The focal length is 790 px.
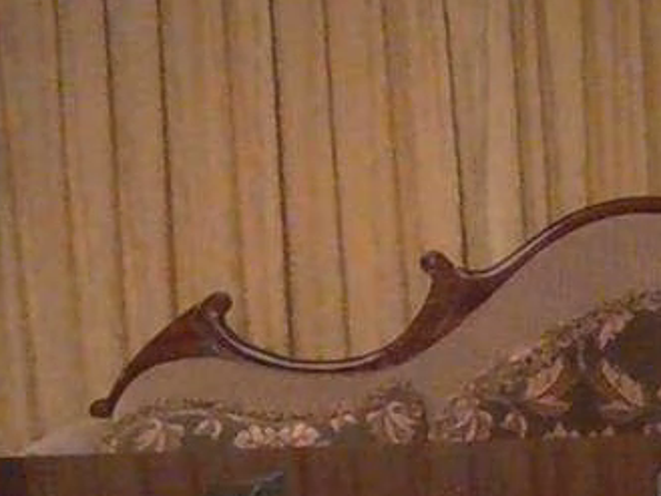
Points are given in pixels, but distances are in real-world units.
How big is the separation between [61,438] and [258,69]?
49.68 inches

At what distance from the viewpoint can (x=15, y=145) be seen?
2.679 metres

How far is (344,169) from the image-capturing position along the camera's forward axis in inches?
98.95

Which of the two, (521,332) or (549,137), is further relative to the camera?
(549,137)

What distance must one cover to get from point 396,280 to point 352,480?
72.29 inches

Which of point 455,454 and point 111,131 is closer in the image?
point 455,454

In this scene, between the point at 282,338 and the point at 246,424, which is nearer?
the point at 246,424

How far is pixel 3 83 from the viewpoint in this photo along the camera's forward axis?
268.3cm

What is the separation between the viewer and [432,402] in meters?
1.815

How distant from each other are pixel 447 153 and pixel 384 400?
95.5 cm

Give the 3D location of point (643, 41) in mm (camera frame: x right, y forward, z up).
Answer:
(963, 2360, 640)

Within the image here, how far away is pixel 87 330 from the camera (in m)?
2.674

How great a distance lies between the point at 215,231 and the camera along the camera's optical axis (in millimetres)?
2584

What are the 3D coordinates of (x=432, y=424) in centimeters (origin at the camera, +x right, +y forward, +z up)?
(22.3, 168.0, -38.5)

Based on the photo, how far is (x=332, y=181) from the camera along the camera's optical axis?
2.520m

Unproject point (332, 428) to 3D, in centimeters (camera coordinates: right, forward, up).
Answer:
(0.6, 174.6, -40.4)

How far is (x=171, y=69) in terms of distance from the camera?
258.8 centimetres

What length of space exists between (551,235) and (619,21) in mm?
886

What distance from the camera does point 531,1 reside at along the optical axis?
2.409 m

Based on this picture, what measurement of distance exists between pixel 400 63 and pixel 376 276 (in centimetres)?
66.6

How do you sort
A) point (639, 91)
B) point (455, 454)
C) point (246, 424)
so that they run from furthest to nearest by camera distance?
1. point (639, 91)
2. point (246, 424)
3. point (455, 454)

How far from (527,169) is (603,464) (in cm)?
180.6

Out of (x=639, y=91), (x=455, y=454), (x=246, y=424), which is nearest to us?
(x=455, y=454)
